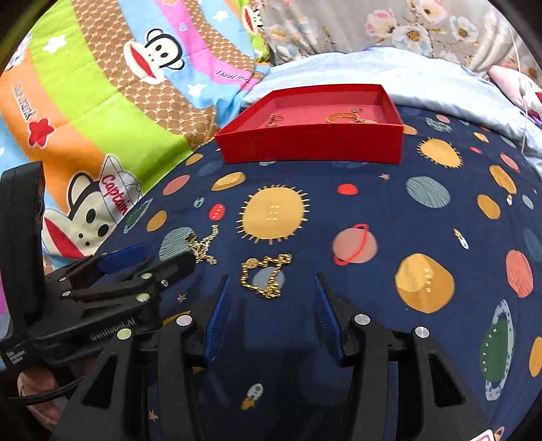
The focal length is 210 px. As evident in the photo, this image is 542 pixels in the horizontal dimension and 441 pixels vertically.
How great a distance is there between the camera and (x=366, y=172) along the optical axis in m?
0.205

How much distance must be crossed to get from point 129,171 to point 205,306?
336 mm

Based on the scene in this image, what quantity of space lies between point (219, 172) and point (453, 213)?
293mm

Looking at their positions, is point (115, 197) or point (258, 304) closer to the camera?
point (258, 304)

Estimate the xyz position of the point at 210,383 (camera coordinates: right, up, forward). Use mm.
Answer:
(-42, -105, 109)

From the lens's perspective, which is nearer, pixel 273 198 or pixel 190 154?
pixel 273 198

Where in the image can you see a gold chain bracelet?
[266,275]

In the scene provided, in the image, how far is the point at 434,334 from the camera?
9.1cm

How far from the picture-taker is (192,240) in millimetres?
207

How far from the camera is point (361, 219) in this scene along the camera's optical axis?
0.554 feet

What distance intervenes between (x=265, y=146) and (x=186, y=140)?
0.228 metres

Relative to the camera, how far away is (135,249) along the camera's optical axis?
179 mm

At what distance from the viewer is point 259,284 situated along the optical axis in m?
0.155

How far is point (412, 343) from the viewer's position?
5.8 cm

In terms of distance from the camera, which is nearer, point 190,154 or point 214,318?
point 214,318

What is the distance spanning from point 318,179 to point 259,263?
0.112 m

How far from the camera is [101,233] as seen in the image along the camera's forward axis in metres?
0.283

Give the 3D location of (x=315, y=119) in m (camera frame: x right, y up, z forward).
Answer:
(0.077, 0.194, 0.335)
